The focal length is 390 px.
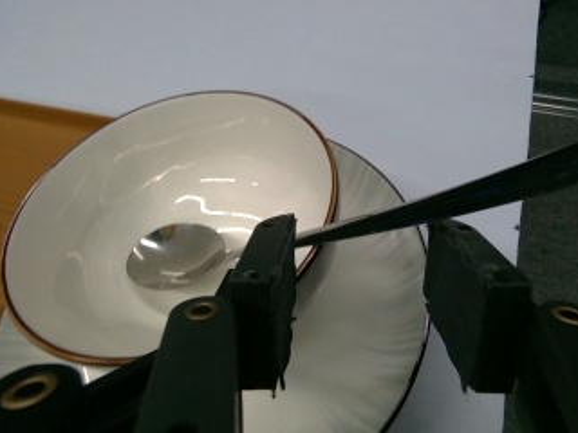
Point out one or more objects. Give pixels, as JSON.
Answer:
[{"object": "spoon", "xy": [392, 217]}]

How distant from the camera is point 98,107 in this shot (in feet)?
1.00

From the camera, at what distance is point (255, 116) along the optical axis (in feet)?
0.55

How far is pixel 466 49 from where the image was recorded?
0.28 meters

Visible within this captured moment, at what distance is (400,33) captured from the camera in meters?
0.30

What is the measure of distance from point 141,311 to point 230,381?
0.12 metres

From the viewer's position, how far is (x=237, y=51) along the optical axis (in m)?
0.32

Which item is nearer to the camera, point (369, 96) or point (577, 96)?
point (369, 96)

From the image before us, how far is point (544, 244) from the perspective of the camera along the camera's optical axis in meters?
0.93

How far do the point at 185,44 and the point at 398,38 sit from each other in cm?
17.7

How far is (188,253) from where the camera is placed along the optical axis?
16.7cm

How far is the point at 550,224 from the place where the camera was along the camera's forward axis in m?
0.96

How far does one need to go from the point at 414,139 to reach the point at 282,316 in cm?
18.6

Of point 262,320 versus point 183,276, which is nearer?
point 262,320

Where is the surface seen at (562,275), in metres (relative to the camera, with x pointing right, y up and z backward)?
(0.652, -0.140, -0.879)

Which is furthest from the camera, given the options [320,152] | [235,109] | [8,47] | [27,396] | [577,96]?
[577,96]

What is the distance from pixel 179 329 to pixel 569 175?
62 mm

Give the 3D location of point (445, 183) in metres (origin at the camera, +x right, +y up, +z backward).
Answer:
(0.088, 0.019, -0.214)
